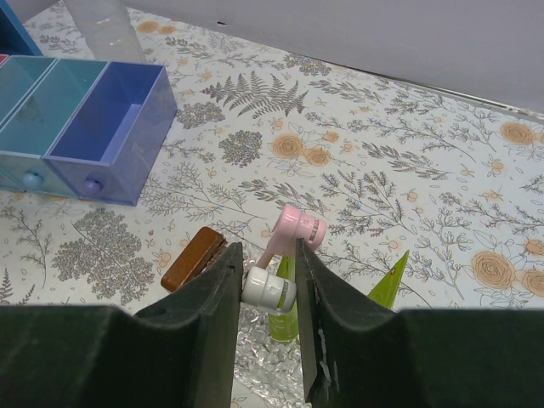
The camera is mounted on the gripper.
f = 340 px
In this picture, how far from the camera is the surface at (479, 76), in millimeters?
Approximately 457 millimeters.
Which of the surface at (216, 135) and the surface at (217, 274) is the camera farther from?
The surface at (216, 135).
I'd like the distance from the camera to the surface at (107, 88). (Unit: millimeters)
Approximately 420 millimeters.
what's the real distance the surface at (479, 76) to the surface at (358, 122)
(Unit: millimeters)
Approximately 187 millimeters.
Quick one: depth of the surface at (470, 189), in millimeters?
Approximately 379 millimeters.
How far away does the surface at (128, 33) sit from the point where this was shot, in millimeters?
Approximately 426 millimeters.
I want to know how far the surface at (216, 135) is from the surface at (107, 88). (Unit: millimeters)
Approximately 147 millimeters.
